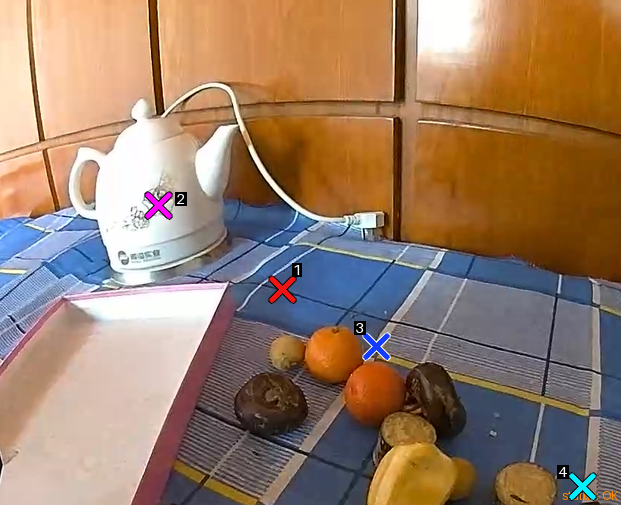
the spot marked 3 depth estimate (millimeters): 346
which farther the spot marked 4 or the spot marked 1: spot marked 1
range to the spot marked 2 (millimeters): 462
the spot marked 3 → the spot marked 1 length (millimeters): 119
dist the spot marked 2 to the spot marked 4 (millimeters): 450
